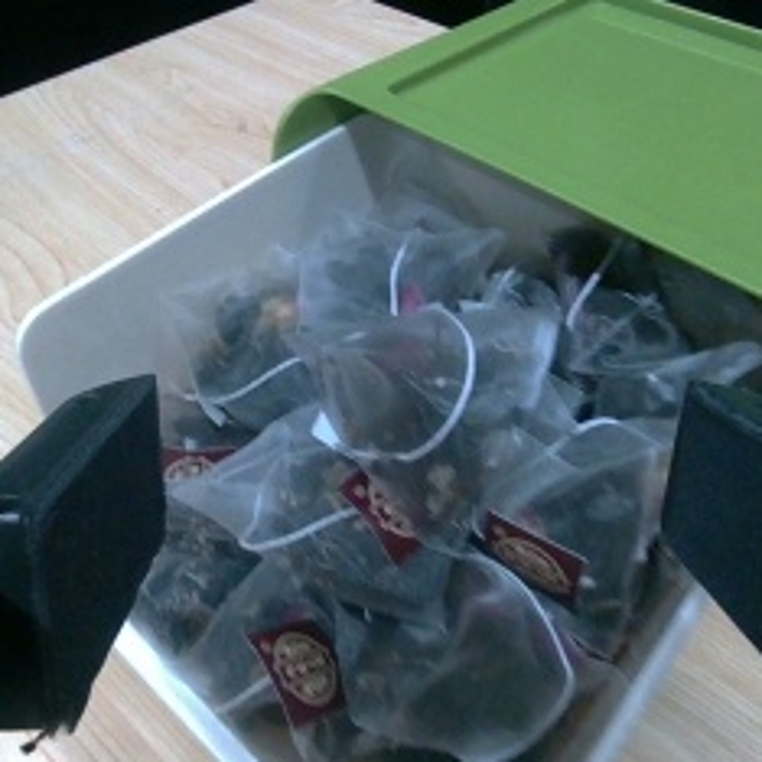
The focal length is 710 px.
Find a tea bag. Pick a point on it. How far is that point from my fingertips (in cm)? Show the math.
Where the fingertips would meet: pixel (399, 444), depth ≈ 11.2 cm
Tea bag: pixel (464, 688), depth ≈ 13.1 cm
Forward = object depth − fingertip depth = 13.1 − 11.2 = 1.9 cm
Right of the fingertips ≈ 1.4 cm
Down from the fingertips ≈ 4.7 cm
Straight-line distance = √(forward² + right² + down²) = √(1.9² + 1.4² + 4.7²) = 5.3 cm
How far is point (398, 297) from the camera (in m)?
0.17
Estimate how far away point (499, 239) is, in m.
0.17
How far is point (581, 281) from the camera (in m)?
0.17
